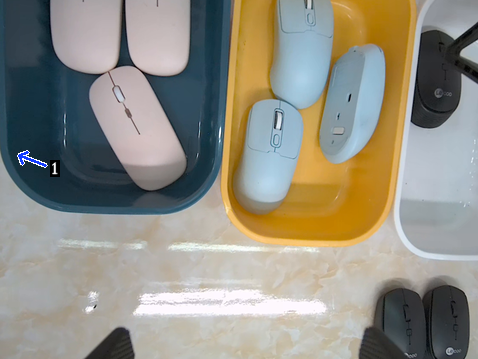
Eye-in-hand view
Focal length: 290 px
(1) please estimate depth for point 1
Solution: around 22.2 cm
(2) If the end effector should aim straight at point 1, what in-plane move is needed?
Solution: left: 17.8 cm, up: 0.6 cm
